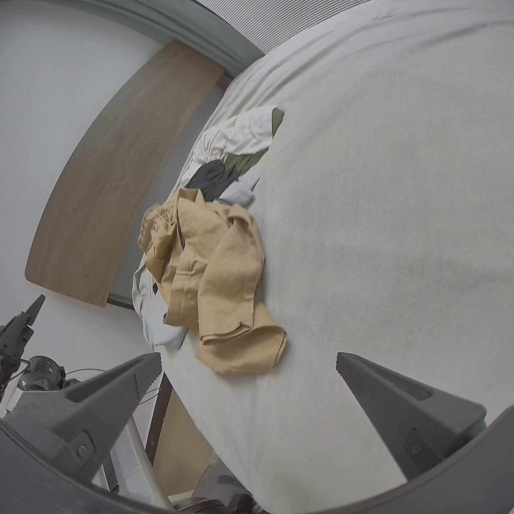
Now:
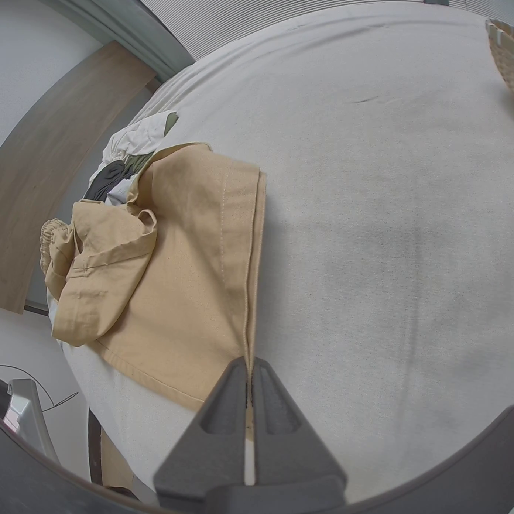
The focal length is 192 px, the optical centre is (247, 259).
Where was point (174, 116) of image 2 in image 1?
[279, 112]
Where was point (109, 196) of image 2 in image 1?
[219, 200]
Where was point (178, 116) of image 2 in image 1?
[283, 112]
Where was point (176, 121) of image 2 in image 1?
[283, 118]
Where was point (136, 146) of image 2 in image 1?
[236, 144]
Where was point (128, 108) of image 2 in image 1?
[203, 106]
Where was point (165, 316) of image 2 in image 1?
hidden
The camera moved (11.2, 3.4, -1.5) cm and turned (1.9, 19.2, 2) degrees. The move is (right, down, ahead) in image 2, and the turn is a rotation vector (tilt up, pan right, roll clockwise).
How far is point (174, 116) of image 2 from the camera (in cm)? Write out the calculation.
Match in image 1: (279, 112)
Lens distortion: too large to triangulate
Estimated depth ≈ 37.6 cm
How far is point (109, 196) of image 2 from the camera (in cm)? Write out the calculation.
Match in image 1: (219, 200)
Lens distortion: too large to triangulate
Estimated depth ≈ 31.8 cm
